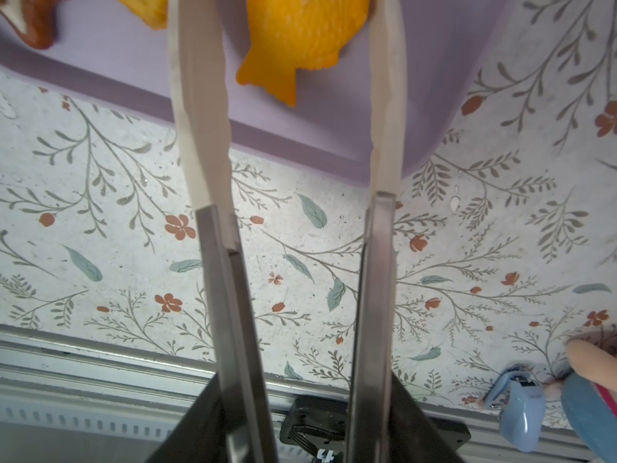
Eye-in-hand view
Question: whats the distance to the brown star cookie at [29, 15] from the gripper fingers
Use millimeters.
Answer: ~168 mm

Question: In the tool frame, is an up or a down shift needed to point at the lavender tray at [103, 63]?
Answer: up

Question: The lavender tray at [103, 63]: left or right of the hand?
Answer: left

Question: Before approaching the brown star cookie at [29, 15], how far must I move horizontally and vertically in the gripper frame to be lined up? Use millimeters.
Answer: 109 mm left, then 112 mm up

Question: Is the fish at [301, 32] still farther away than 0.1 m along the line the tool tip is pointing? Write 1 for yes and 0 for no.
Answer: 0

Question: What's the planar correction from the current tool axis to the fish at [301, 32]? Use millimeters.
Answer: 3 mm left, then 106 mm up

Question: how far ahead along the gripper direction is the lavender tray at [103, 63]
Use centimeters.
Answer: ~7.4 cm

